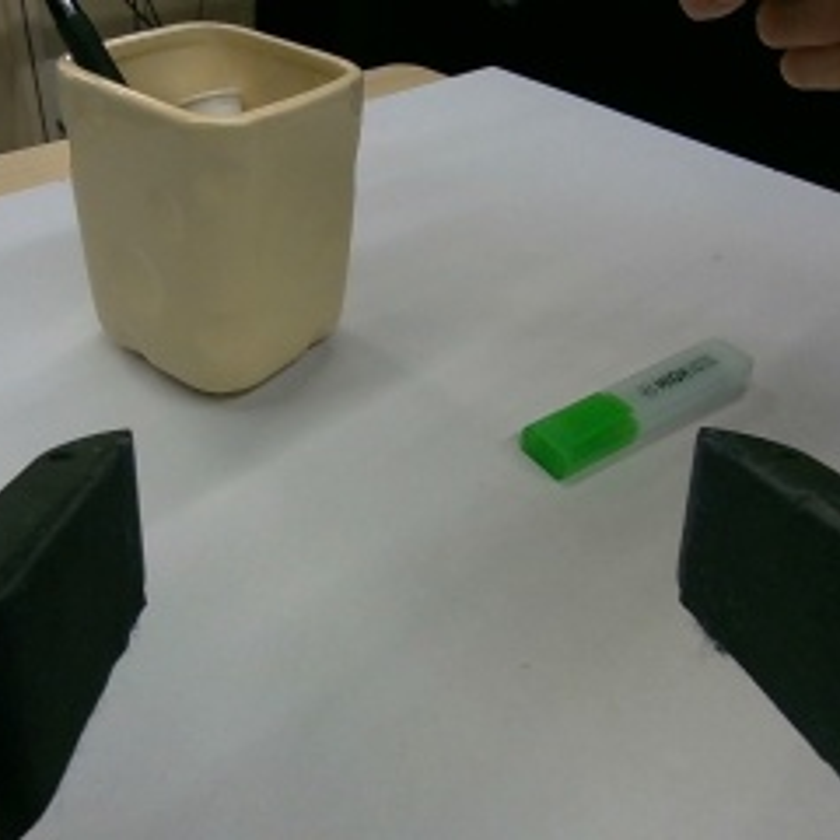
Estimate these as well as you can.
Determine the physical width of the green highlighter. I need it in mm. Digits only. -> 26
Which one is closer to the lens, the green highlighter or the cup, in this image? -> cup
